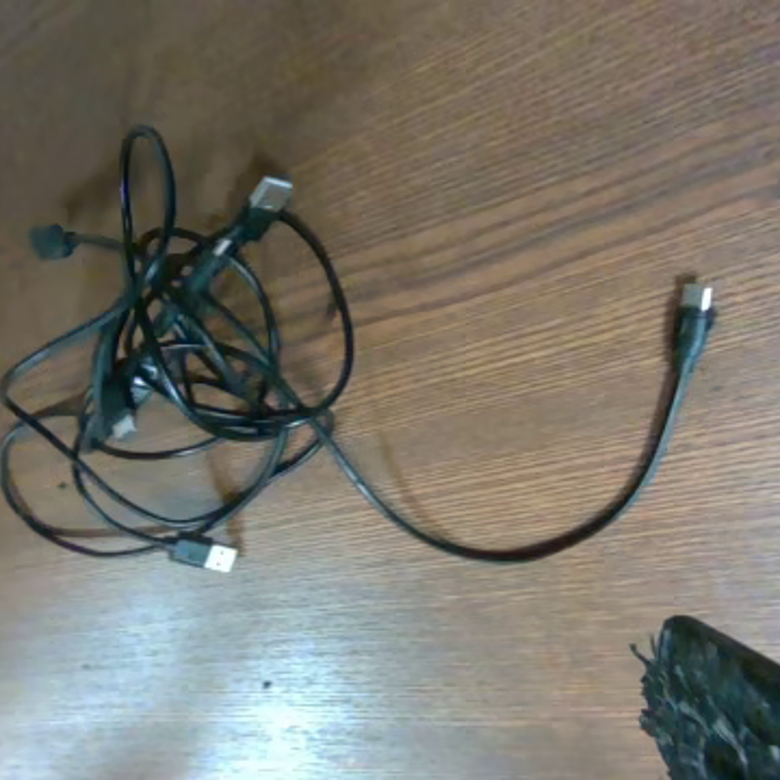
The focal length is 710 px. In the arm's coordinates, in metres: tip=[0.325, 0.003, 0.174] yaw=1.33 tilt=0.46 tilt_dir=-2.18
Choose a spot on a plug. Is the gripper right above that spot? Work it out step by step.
Plug: pixel (193, 551)
Spot straight below the gripper: (538, 363)
Offset right in the image ≈ -0.153 m
Offset up in the image ≈ -0.109 m
Image right, in the arm's axes = (cos(yaw), sin(yaw)) = (cos(1.33), sin(1.33)) = (0.238, 0.971)
Image up, in the arm's axes = (-sin(yaw), cos(yaw)) = (-0.971, 0.238)
Move = offset right * image right + offset up * image up = -0.153 * (0.238, 0.971) + (-0.109) * (-0.971, 0.238) = (0.069, -0.175) m
Goal = tip + move = (0.325, 0.003) + (0.069, -0.175) = (0.394, -0.172) m
Distance to move = sqrt(0.069^2 + (-0.175)^2) = 0.188 m
Lined up (within 0.02 m)? 0.188 >= 0.02, so no
